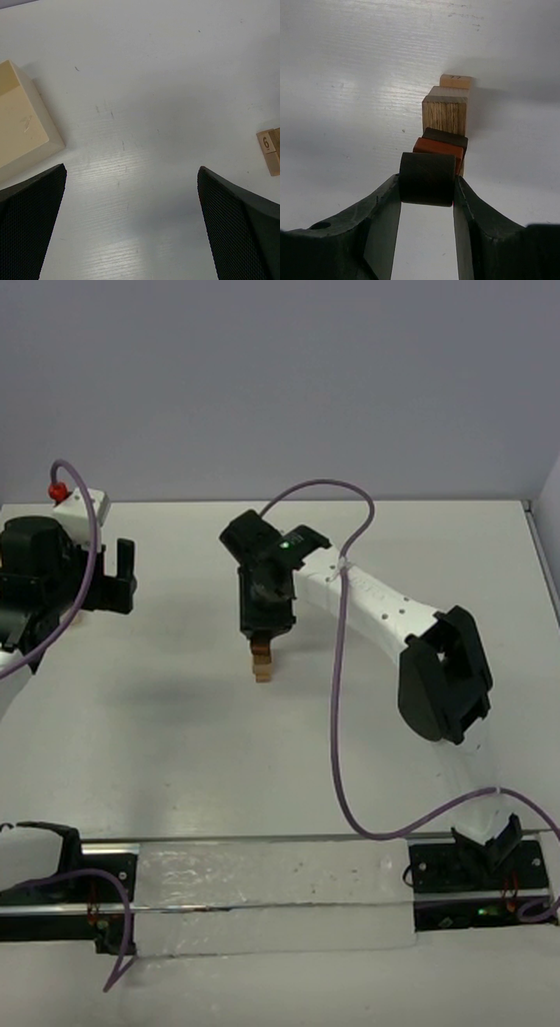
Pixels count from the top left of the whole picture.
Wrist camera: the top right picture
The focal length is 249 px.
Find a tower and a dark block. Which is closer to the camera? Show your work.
Tower: pixel (445, 113), depth ~ 16.5 cm
Dark block: pixel (427, 172), depth ~ 13.8 cm
Depths: 13.8 < 16.5
Closer to the camera: dark block
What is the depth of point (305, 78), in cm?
23.3
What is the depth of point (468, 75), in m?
0.208
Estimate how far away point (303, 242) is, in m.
0.044
